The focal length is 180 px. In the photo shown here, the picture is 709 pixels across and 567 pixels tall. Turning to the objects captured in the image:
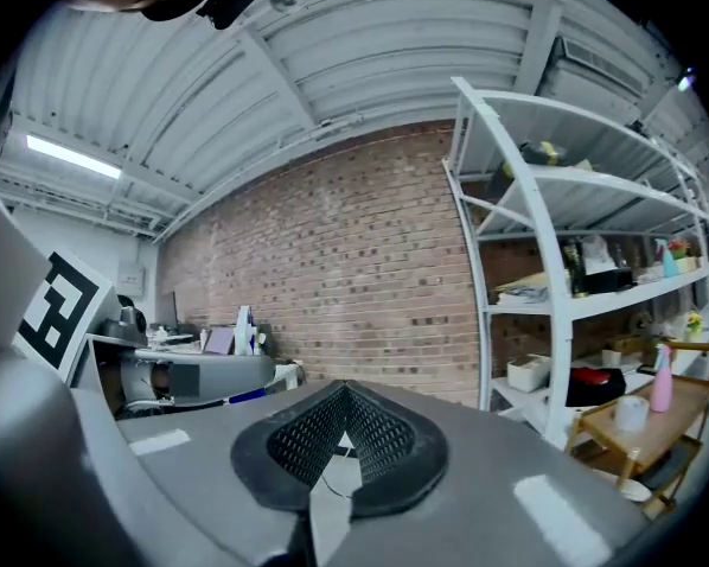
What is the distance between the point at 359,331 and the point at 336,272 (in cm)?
41.5

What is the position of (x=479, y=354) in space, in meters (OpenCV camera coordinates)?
(0.720, 0.400, 0.880)

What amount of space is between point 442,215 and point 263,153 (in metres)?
1.927

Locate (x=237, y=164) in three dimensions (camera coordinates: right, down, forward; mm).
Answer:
(-1354, -1410, 1658)

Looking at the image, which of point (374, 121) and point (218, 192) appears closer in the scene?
point (374, 121)

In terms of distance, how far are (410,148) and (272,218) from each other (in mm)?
1243

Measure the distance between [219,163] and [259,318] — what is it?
1.882m

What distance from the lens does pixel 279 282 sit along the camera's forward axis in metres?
1.310

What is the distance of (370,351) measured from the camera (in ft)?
3.483

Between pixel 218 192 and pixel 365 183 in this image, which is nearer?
pixel 365 183

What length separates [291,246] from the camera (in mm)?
1317

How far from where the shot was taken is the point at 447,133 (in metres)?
1.072

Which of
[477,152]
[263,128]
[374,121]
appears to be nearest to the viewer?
[477,152]

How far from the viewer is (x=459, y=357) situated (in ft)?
2.990

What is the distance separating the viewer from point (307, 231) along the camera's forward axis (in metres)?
1.289

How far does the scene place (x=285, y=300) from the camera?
127.7cm

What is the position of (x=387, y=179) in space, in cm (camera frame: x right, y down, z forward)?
(23.2, -72.9, 116.2)

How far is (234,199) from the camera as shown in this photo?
5.334 ft

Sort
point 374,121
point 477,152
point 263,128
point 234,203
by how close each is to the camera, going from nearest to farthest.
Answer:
1. point 477,152
2. point 374,121
3. point 263,128
4. point 234,203

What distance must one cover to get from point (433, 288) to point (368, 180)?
0.871m

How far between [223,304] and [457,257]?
195.9cm

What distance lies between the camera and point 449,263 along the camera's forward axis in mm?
992
